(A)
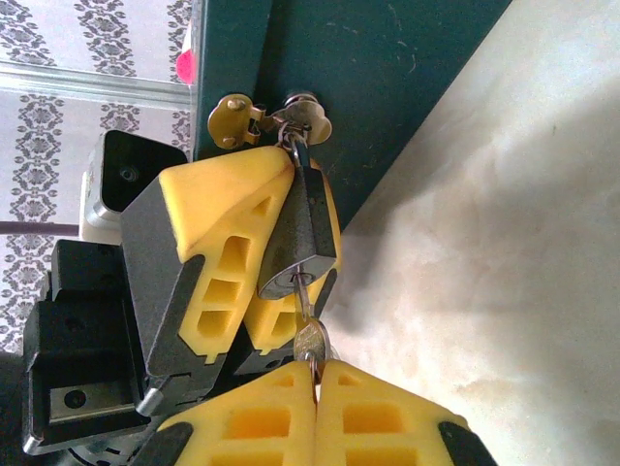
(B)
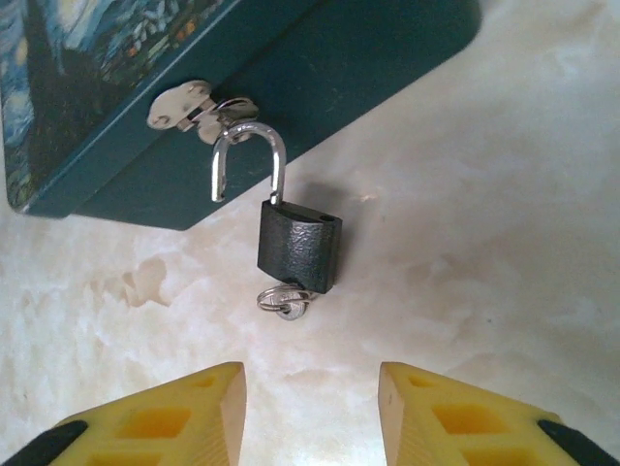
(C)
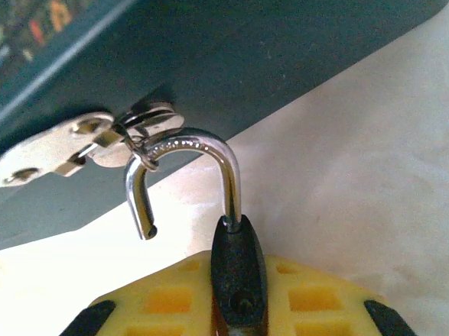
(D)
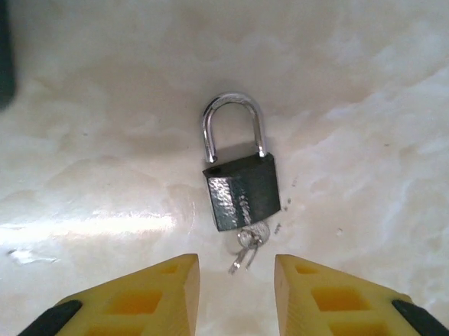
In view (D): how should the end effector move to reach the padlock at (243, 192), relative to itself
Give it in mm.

right 3 millimetres, up 1 millimetre, forward 42 millimetres

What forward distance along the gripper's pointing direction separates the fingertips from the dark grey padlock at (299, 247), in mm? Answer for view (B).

53 millimetres

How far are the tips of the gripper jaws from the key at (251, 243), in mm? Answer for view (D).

63 millimetres

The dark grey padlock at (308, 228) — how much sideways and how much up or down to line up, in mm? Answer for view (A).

left 1 millimetre, up 31 millimetres

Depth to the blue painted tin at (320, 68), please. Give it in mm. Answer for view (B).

119 millimetres

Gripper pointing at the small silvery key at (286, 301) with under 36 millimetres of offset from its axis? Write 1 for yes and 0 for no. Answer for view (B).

1

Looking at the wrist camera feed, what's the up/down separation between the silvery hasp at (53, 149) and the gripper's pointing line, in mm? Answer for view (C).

up 50 millimetres

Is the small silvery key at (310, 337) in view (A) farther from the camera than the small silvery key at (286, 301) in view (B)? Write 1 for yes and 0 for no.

0

